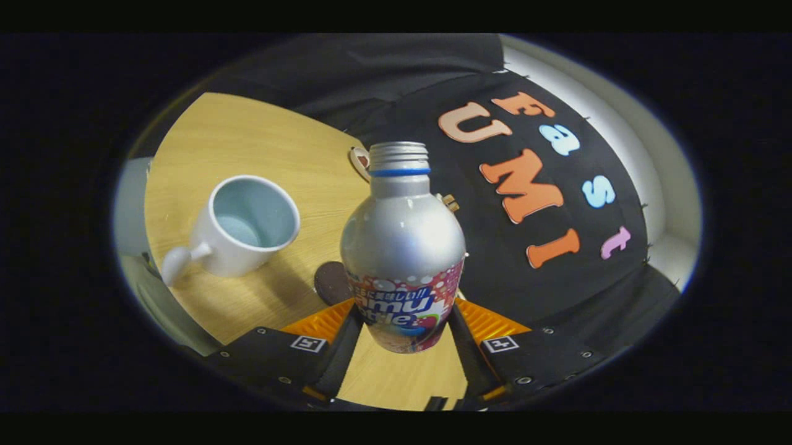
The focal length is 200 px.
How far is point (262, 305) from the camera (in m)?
0.164
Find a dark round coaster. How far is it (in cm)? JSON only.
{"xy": [331, 285], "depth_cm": 26.9}
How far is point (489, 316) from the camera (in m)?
0.107
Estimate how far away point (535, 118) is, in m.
0.597
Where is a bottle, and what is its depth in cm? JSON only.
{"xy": [403, 238], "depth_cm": 8.6}
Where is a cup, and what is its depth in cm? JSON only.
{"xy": [245, 227], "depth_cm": 18.0}
